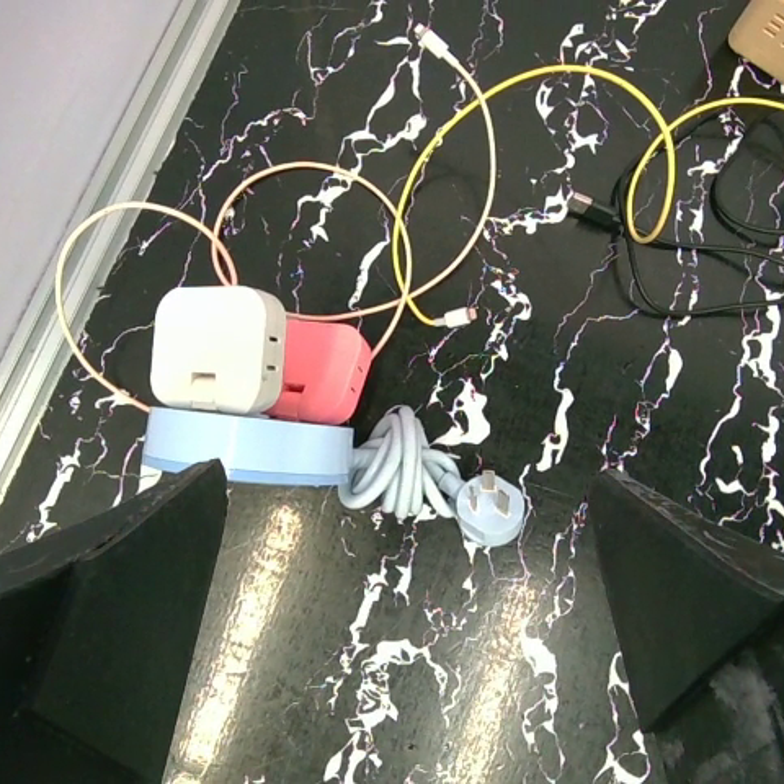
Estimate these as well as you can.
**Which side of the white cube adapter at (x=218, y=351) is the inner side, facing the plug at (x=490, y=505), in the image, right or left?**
right

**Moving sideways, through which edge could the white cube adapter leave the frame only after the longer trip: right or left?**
right

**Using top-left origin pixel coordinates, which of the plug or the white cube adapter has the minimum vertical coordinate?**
the white cube adapter

